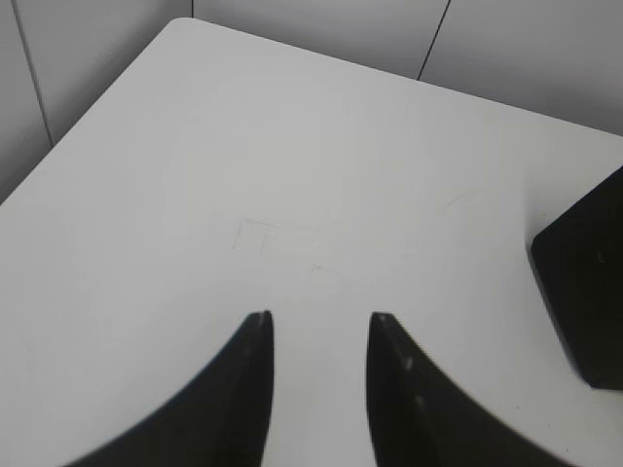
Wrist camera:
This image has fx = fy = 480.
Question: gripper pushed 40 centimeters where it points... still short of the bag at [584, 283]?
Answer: no

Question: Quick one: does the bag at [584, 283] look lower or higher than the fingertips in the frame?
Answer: In the frame, the bag at [584, 283] appears higher than the fingertips.

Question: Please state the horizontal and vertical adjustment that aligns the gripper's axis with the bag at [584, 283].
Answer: It's 238 millimeters to the right and 132 millimeters down in the gripper's frame.

